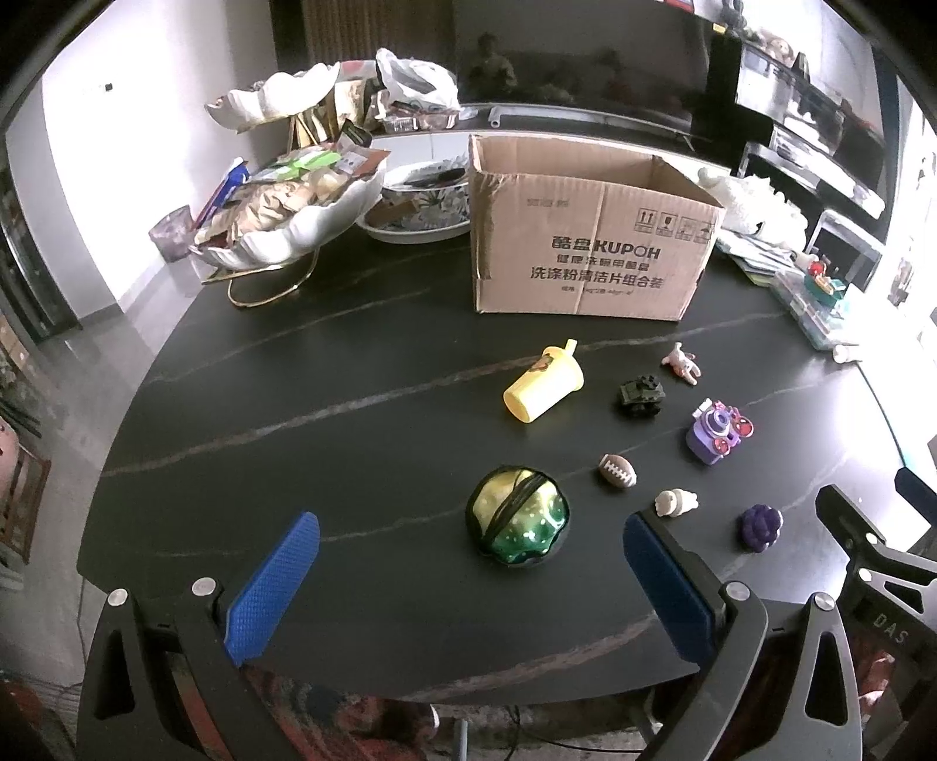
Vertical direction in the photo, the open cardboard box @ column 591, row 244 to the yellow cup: down.
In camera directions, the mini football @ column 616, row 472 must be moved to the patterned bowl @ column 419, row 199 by 7 inches left, 12 inches up and 7 inches forward.
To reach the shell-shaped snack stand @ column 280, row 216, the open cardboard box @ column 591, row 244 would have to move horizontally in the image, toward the left.
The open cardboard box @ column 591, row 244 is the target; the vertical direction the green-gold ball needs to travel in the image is up.
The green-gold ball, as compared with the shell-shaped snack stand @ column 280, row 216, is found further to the right in the image.
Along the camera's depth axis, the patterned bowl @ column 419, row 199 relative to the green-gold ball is farther.
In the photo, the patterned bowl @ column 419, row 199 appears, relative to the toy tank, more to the left.
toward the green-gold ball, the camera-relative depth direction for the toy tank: closer
